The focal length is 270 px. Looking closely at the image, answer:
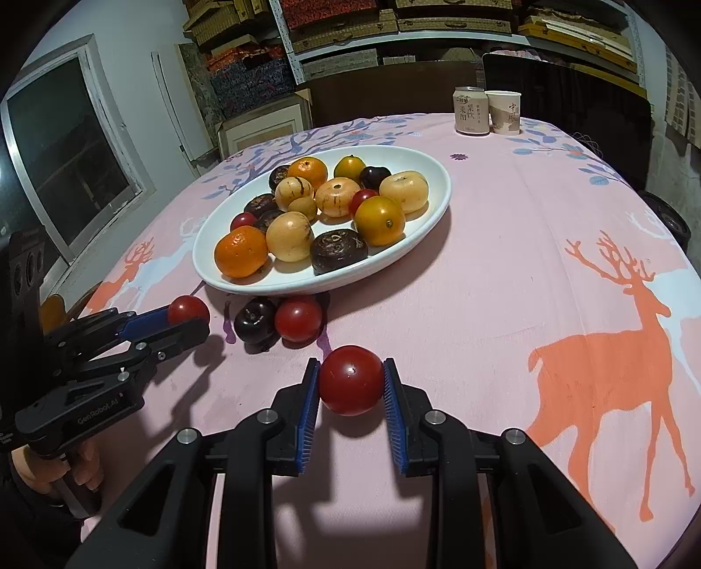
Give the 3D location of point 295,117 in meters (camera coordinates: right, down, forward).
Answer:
(-0.296, -0.940, 1.155)

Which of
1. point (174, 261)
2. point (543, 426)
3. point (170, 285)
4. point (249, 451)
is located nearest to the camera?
point (249, 451)

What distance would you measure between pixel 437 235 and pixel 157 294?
0.997ft

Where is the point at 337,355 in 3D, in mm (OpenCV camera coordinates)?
(-6, 24, 115)

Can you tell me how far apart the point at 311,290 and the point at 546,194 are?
0.272 m

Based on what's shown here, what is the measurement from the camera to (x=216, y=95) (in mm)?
1211

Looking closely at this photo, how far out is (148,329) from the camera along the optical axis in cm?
15.1

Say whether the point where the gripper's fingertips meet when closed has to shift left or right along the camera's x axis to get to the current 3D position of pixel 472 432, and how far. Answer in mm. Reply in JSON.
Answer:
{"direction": "right", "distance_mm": 37}

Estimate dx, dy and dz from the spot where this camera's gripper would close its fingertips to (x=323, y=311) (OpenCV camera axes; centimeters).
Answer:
(-2.1, -2.8, 5.6)

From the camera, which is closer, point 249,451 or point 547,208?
point 249,451

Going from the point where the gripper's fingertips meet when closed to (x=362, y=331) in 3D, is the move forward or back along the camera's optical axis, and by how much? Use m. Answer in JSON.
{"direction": "forward", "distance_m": 0.039}

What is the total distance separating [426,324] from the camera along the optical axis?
0.161 meters

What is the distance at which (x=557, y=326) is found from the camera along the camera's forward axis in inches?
5.27

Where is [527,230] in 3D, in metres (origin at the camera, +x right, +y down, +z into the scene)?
(0.154, -0.059, 0.196)

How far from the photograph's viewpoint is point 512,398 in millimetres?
116

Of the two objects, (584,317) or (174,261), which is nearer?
(584,317)

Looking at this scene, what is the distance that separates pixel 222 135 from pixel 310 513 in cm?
179.6

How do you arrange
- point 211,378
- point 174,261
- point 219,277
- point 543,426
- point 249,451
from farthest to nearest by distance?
point 174,261, point 219,277, point 211,378, point 543,426, point 249,451

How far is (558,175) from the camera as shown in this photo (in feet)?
0.805

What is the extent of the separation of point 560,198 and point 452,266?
180 millimetres

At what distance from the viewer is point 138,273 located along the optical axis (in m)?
0.306

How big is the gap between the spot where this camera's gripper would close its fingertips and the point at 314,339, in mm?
51

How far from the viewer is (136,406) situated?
93 mm

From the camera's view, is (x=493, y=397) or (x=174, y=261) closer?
(x=493, y=397)

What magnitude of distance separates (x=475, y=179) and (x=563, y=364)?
0.776ft

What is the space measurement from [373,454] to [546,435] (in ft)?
0.295

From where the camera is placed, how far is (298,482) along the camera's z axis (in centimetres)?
11.3
